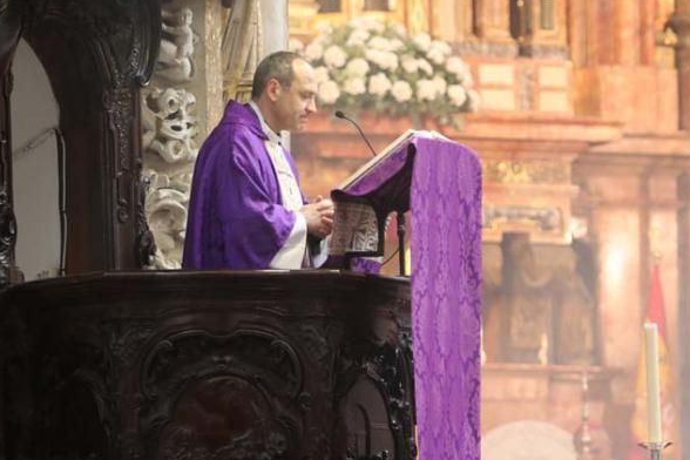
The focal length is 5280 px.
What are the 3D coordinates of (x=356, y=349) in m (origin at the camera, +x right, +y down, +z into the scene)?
(0.03, 0.37, 16.44)

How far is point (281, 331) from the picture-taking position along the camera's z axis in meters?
16.2

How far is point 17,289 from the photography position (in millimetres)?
16800

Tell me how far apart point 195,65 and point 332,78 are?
41.4 ft

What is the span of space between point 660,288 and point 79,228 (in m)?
16.8

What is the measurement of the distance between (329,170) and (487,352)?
5.80ft

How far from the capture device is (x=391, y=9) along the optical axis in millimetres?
35873

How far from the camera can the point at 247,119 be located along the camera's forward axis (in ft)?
57.7

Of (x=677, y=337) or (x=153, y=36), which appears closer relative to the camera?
(x=153, y=36)

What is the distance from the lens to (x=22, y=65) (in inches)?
748

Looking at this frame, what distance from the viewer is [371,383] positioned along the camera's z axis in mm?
16589

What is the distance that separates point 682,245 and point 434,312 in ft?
65.5

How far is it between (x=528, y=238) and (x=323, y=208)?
17.8 meters

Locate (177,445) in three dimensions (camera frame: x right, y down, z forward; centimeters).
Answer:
(-51, 66, 1614)

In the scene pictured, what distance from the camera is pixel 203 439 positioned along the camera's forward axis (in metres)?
16.2

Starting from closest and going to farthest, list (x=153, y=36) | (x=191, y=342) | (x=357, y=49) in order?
(x=191, y=342) → (x=153, y=36) → (x=357, y=49)

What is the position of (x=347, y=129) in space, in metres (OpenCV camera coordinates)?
(0.02, -0.64, 33.86)

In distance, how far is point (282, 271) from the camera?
636 inches

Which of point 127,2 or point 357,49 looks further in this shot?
point 357,49

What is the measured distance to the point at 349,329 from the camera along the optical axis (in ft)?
53.7

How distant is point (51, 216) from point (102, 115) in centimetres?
44

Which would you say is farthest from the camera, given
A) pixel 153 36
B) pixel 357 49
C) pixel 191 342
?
pixel 357 49
